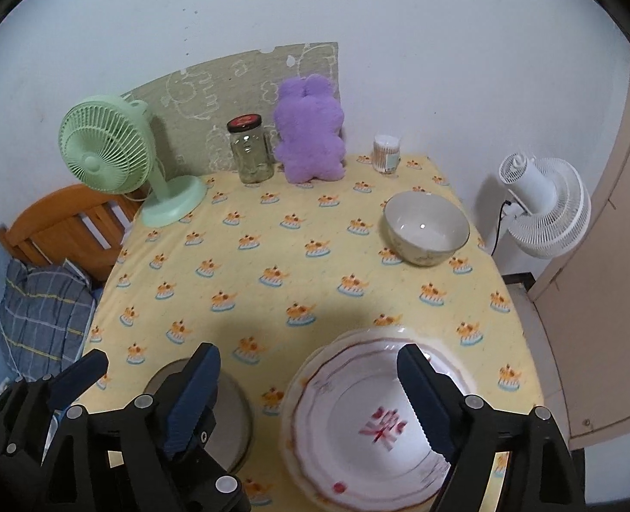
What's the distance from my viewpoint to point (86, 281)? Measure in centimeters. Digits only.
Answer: 75.6
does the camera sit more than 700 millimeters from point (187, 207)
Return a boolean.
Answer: False
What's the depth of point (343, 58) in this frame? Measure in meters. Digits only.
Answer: 0.432
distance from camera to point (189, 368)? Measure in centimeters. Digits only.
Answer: 8.6
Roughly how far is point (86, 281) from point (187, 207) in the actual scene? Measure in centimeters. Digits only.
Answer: 70.2
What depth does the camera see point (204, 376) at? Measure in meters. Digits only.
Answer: 0.090
